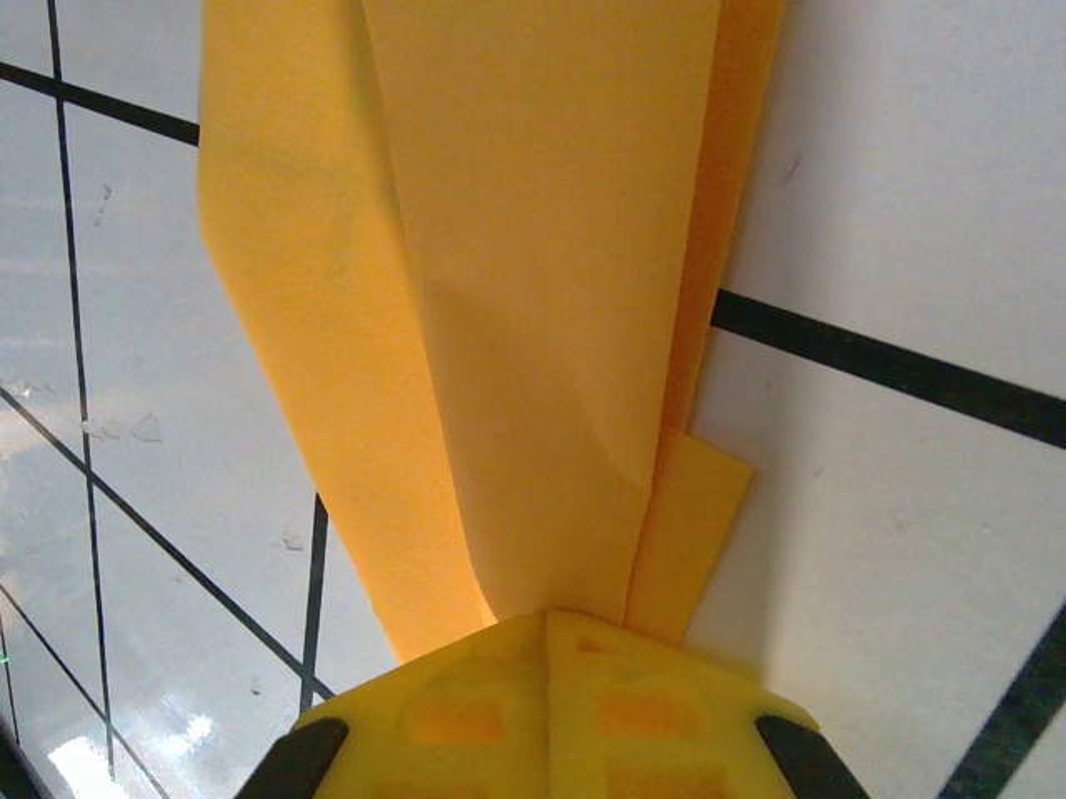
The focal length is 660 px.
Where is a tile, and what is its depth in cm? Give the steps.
Pixel: (202, 456)
Edge pixels: (75, 109), (251, 615)
Span in pixels = √((251 - 75)² + (615 - 109)²) = 536 px
True span ≈ 11.9 cm
Distance = focal length · true span / span in pixels = 660 · 11.9 / 536 = 14.7 cm
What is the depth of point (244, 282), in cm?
11.8
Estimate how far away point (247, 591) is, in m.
0.15
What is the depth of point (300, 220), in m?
0.11
